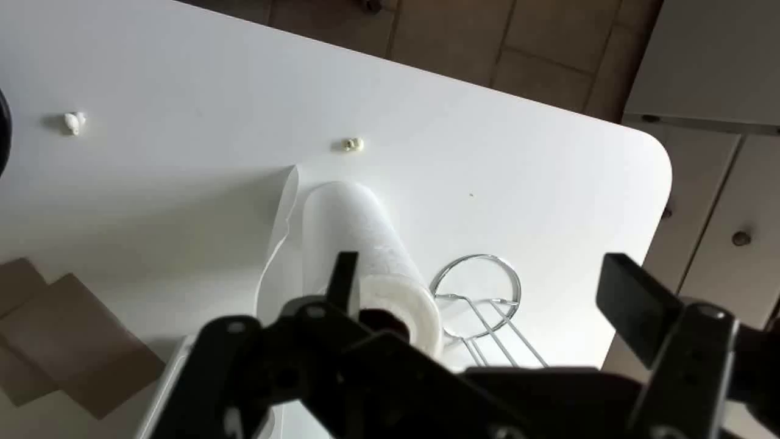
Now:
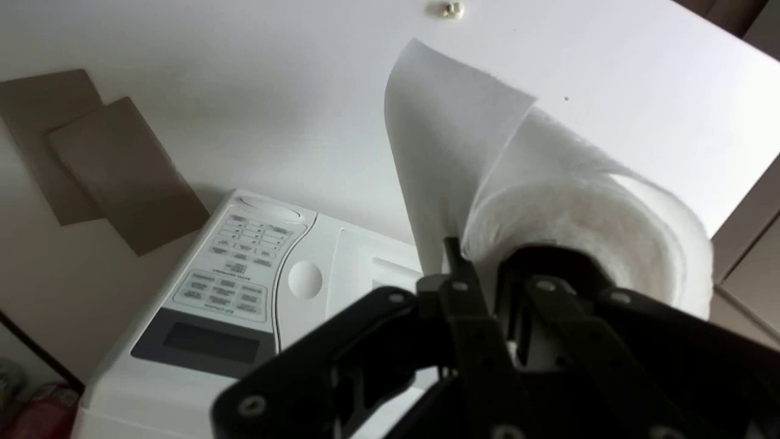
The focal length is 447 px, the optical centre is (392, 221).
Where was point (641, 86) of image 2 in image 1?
[532, 171]
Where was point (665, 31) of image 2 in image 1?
[538, 125]
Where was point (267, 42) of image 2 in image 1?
[195, 200]
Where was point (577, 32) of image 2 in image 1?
[466, 140]
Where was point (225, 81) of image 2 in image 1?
[161, 241]
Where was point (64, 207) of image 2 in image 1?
[17, 387]
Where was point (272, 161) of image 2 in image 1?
[217, 302]
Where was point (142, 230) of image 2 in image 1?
[99, 393]
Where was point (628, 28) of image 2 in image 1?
[507, 129]
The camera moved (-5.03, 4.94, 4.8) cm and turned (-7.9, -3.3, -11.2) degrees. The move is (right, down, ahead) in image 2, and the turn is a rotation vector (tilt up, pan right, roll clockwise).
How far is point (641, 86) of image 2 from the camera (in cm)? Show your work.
Match in image 1: (532, 171)
Lens distortion: small
Without the rotation = (532, 171) rotated by (7.9, 3.3, 11.2) degrees = (578, 138)
Shift in x = 578 - 641 = -63 px
Pixels from centre = 578 - 392 = 186 px
Depth = (focal length · move right - pixels from centre · move ahead) / shift = (447 · (-5.03) - 186 · 4.8) / (-63) = (-2248.41 - 892.8) / (-63) = -3141.21 / (-63) = 49.9 cm
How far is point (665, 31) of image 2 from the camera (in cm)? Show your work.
Match in image 1: (538, 125)
Lens distortion: small
Without the rotation = (538, 125) rotated by (7.9, 3.3, 11.2) degrees = (596, 91)
Shift in x = 596 - 665 = -69 px
Pixels from centre = 596 - 392 = 204 px
Depth = (focal length · move right - pixels from centre · move ahead) / shift = (447 · (-5.03) - 204 · 4.8) / (-69) = (-2248.41 - 979.2) / (-69) = -3227.61 / (-69) = 46.8 cm
